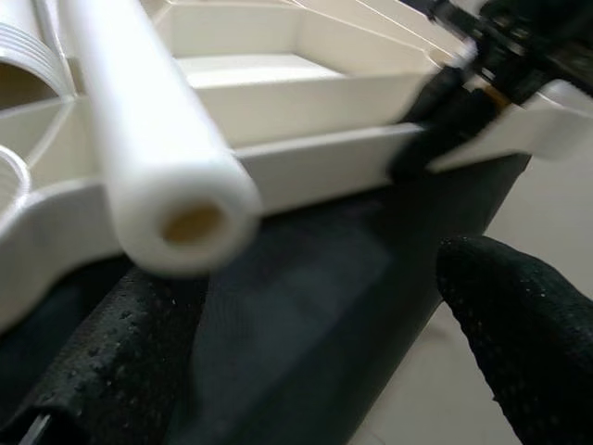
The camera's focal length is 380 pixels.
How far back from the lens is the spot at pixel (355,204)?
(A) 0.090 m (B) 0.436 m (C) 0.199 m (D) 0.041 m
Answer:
C
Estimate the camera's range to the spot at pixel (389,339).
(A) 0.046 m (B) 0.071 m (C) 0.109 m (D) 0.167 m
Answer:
D
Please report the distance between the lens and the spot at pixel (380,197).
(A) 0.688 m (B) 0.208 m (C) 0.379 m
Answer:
B
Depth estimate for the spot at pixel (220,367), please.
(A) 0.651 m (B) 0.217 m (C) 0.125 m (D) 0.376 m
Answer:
C
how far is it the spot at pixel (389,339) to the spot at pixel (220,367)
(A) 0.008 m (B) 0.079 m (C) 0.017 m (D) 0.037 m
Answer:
B
